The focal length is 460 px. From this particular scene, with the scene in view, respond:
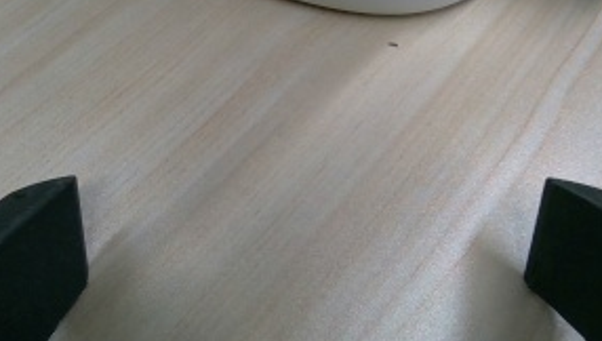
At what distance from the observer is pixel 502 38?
0.437 feet

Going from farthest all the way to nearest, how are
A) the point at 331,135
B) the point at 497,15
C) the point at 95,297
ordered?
1. the point at 497,15
2. the point at 331,135
3. the point at 95,297

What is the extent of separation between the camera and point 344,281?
0.330ft

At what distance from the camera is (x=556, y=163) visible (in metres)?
0.117

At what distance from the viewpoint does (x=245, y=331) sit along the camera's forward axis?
0.094 meters

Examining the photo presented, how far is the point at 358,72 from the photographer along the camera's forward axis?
0.410 ft

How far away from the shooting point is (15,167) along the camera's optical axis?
0.106 meters

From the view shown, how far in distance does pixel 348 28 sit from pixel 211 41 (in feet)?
0.128

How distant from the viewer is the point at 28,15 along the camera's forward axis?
126 millimetres

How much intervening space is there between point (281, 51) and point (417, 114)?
4.1cm

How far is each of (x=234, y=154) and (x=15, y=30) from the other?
0.075m

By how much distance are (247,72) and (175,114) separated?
2.3 centimetres

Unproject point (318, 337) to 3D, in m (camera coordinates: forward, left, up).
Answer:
(0.095, -0.004, -0.034)

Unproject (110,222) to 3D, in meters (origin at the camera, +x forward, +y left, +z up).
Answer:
(0.102, 0.044, -0.012)

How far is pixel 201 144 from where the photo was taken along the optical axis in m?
0.112

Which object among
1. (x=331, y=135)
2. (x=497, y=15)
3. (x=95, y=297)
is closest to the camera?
(x=95, y=297)

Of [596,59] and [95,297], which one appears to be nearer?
[95,297]

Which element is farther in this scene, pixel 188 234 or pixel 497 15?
pixel 497 15

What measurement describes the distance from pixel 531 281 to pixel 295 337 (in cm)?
5.2

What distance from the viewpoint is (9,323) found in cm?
6.3

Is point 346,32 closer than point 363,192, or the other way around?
point 363,192

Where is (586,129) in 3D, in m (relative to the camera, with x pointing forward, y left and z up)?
(0.122, -0.073, 0.011)
